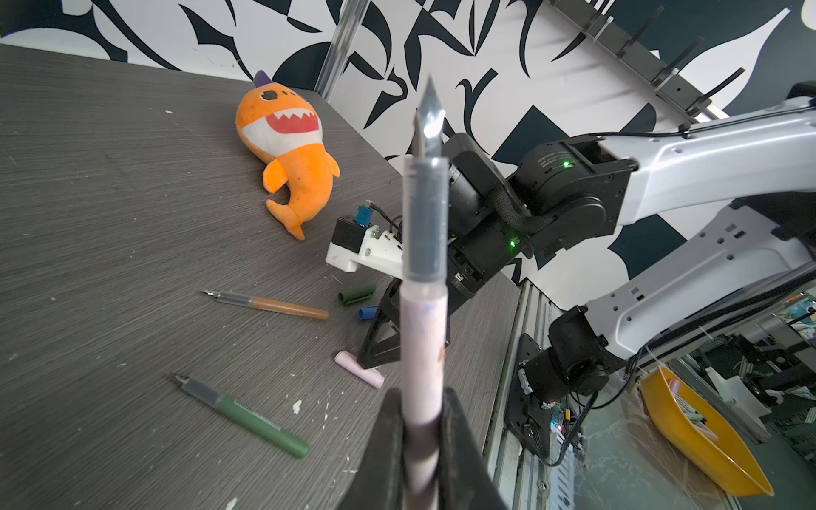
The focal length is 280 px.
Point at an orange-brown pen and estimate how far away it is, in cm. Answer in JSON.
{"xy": [230, 298], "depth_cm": 28.1}
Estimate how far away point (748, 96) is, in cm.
47.0
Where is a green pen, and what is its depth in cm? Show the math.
Location: (222, 402)
Endpoints: (175, 373), (307, 455)
Size in pixels = √((307 - 175)² + (455 - 373)²) = 155 px
Real size ≈ 12.1 cm
Depth = focal length · real size / size in pixels = 280 · 12.1 / 155 = 21.9 cm
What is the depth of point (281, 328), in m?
0.297
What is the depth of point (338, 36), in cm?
72.6
